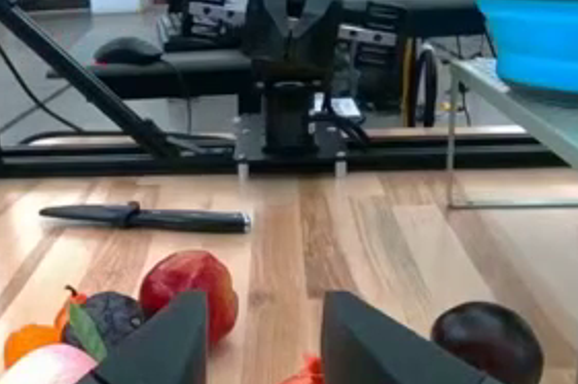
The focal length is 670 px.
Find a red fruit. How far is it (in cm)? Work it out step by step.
Location: (190, 272)
Edge pixels: (149, 272), (237, 310)
Span in the image = √((237 - 149)² + (310 - 272)²) = 96 px
Actual span ≈ 6.2 cm
Depth = focal length × actual span / span in the image = 670 × 6.2 / 96 = 43.3 cm
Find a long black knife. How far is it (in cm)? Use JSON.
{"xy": [126, 214], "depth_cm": 62.5}
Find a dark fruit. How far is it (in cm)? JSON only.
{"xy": [482, 331], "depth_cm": 34.5}
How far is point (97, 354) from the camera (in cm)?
33.0
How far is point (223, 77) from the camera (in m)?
1.112
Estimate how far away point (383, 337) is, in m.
0.087
